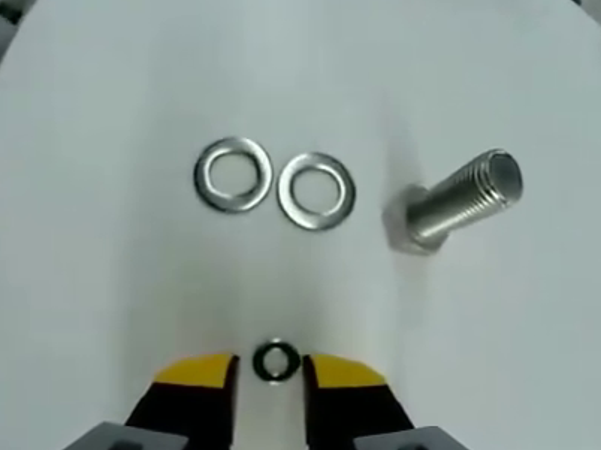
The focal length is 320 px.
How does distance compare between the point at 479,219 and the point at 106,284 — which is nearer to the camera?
the point at 479,219

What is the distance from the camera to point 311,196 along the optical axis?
139 millimetres

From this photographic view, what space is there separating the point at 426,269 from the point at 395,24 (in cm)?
15.8

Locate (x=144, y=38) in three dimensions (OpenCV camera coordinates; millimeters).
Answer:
(-89, -112, 148)

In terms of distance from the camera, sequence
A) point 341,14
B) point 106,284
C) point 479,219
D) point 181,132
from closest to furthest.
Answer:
point 479,219 < point 106,284 < point 181,132 < point 341,14

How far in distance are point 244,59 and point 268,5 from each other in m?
0.053

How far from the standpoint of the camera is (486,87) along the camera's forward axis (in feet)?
0.580

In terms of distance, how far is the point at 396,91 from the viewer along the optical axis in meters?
0.161

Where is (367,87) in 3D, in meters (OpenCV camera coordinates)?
(0.038, -0.073, 0.158)

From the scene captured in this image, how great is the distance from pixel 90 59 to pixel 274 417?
0.711 feet

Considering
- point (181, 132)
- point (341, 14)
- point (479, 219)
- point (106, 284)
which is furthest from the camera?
point (341, 14)

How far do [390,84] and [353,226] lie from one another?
0.087 meters

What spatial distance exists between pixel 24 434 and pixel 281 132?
0.211 metres

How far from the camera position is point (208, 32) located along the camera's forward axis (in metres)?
0.154

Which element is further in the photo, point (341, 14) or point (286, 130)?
point (341, 14)

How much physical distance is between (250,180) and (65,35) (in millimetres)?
175

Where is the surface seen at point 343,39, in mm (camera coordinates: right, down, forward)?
(29, -109, 165)

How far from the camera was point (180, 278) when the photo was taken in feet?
0.404

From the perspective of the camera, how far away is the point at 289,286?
0.424ft

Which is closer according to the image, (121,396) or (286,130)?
(121,396)

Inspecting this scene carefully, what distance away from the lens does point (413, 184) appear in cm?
14.8

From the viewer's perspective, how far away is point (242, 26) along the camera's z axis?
0.158 metres

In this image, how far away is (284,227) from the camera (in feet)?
0.441
